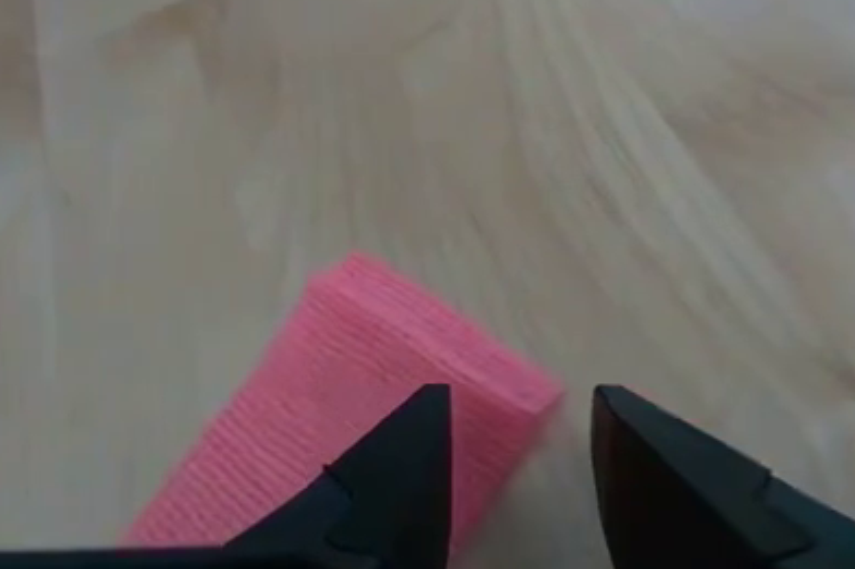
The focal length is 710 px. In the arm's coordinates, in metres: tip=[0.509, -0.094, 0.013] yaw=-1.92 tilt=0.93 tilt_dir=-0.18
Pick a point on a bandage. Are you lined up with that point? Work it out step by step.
Bandage: at (321, 426)
Spot straight below the gripper: (532, 439)
Error right in the picture ~ -0.038 m
Error up in the picture ~ 0.005 m
Picture right, in the arm's axes = (cos(yaw), sin(yaw)) = (cos(-1.92), sin(-1.92)) = (-0.342, -0.940)
Picture up, in the arm's axes = (-sin(yaw), cos(yaw)) = (0.940, -0.342)
Move = error right * picture right + error up * picture up = -0.038 * (-0.342, -0.940) + 0.005 * (0.940, -0.342) = (0.018, 0.034) m
Goal = tip + move = (0.509, -0.094) + (0.018, 0.034) = (0.527, -0.060) m
Length of the move = sqrt(0.018**2 + 0.034**2) = 0.038 m
Lined up (within 0.02 m)? 0.038 >= 0.02, so no
